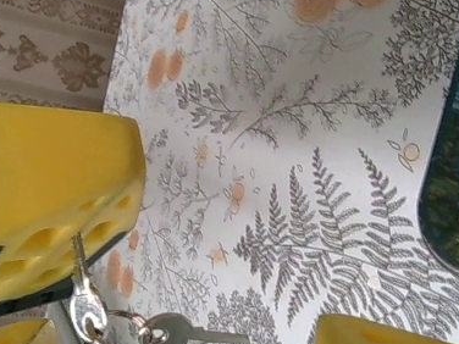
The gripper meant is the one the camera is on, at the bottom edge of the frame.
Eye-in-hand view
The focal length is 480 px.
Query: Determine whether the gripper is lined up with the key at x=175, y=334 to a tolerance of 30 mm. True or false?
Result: true
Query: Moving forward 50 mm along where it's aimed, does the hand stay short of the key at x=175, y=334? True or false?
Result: false
